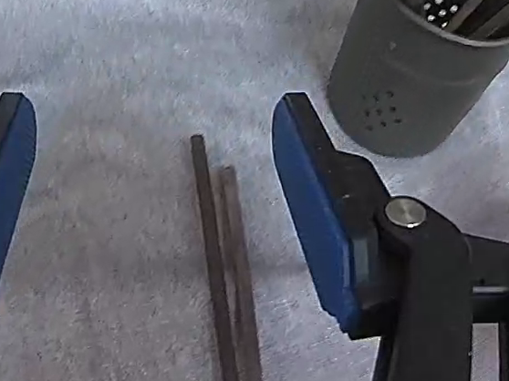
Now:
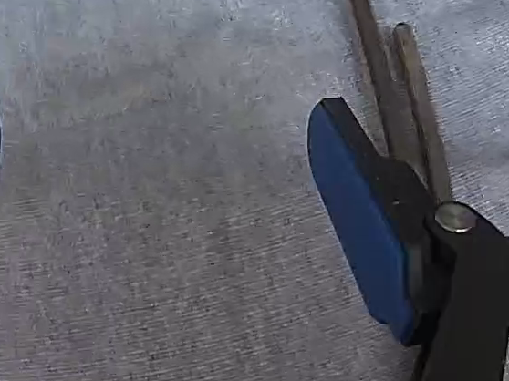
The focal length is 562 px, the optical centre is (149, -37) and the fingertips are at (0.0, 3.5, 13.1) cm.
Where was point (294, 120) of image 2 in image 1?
[142, 234]
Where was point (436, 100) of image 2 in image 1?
[252, 225]
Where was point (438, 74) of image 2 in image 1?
[258, 203]
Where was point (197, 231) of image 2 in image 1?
[69, 307]
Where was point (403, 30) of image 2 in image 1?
[228, 173]
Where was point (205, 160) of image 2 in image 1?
[77, 260]
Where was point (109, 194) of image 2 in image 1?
[11, 280]
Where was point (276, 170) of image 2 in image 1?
[126, 270]
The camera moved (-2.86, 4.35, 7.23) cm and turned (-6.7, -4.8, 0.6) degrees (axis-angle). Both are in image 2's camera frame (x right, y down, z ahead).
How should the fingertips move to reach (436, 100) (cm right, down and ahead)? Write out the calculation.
Same point in image 1: (252, 225)
Lens distortion: too large to triangulate
Depth by eye: about 16.8 cm
Right of the camera: about 9.7 cm
Down from the camera: about 4.6 cm
Offset = (right, down, depth) - fingertips = (9.7, 4.6, 16.8) - (0.0, 3.5, 13.1) = (9.7, 1.1, 3.7) cm
Between the fingers? no
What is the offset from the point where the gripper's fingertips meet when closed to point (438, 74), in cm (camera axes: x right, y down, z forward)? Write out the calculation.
Same point in image 1: (258, 203)
Lens distortion: too large to triangulate
Depth by eye: about 17.4 cm
Right of the camera: about 10.0 cm
Down from the camera: about 3.8 cm
Offset = (right, down, depth) - fingertips = (10.0, 3.8, 17.4) - (0.0, 3.5, 13.1) = (10.0, 0.3, 4.3) cm
Between the fingers? no
